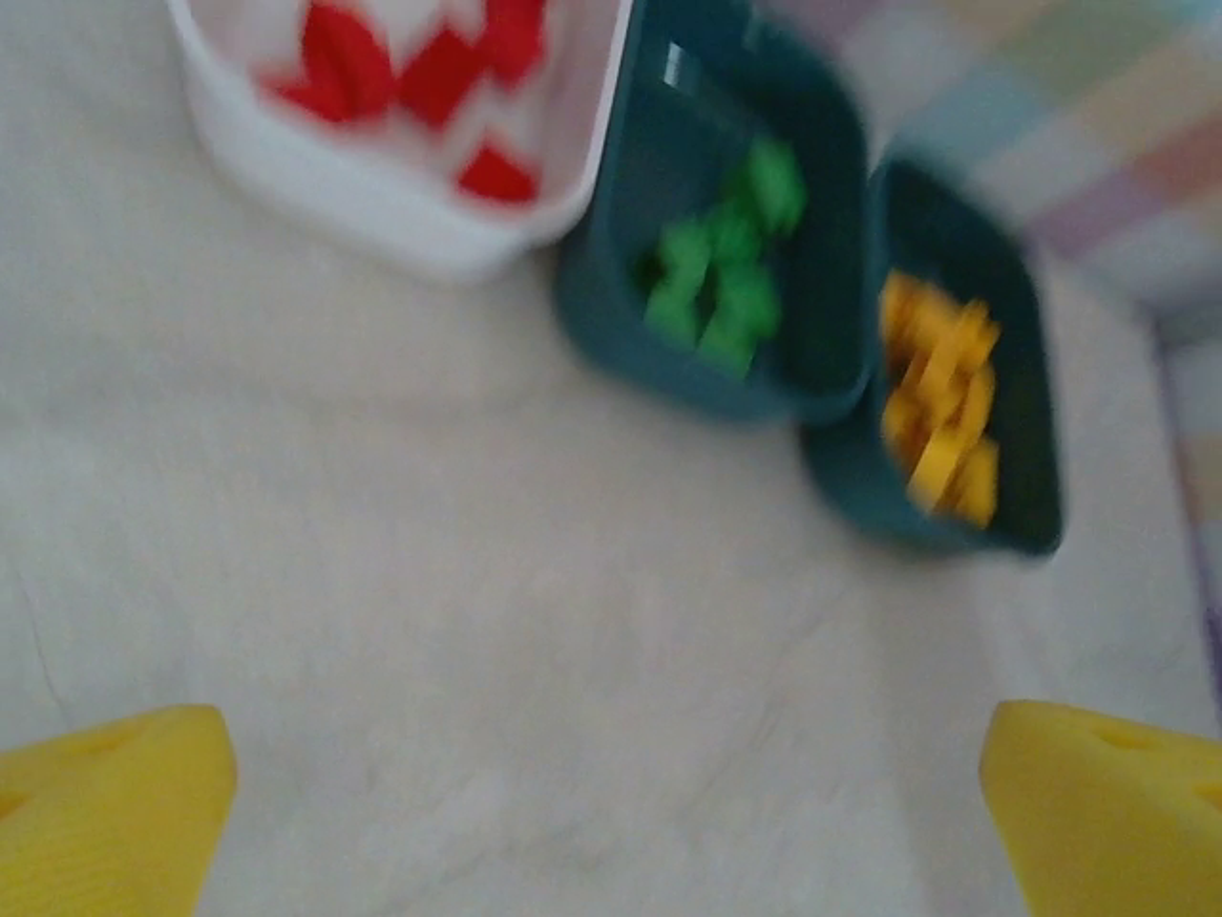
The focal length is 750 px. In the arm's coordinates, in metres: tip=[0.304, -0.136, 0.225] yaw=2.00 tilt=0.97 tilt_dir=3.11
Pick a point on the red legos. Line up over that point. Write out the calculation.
Red legos: pixel (440, 77)
Where the gripper would land: (278, 751)
Gap right in the image ≈ 0.022 m
Gap up in the image ≈ 0.285 m
Image right, in the arm's axes = (cos(yaw), sin(yaw)) = (cos(2.00), sin(2.00)) = (-0.416, 0.909)
Image up, in the arm's axes = (-sin(yaw), cos(yaw)) = (-0.909, -0.416)
Move = gap right × image right + gap up × image up = 0.022 × (-0.416, 0.909) + 0.285 × (-0.909, -0.416) = (-0.268, -0.099) m
New position = tip + move = (0.304, -0.136) + (-0.268, -0.099) = (0.036, -0.235) m
Length of the move = √((-0.268)² + (-0.099)²) = 0.286 m
Lined up to begin with (within 0.02 m)? 0.286 ≥ 0.02, so no
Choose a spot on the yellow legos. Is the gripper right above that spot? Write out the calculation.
Yellow legos: pixel (936, 402)
Where the gripper would land: (278, 751)
Gap right in the image ≈ 0.334 m
Gap up in the image ≈ 0.195 m
Image right, in the arm's axes = (cos(yaw), sin(yaw)) = (cos(2.00), sin(2.00)) = (-0.416, 0.909)
Image up, in the arm's axes = (-sin(yaw), cos(yaw)) = (-0.909, -0.416)
Move = gap right × image right + gap up × image up = 0.334 × (-0.416, 0.909) + 0.195 × (-0.909, -0.416) = (-0.316, 0.222) m
New position = tip + move = (0.304, -0.136) + (-0.316, 0.222) = (-0.012, 0.086) m
Length of the move = √((-0.316)² + 0.222²) = 0.386 m
Lined up (within 0.02 m)? 0.386 ≥ 0.02, so no
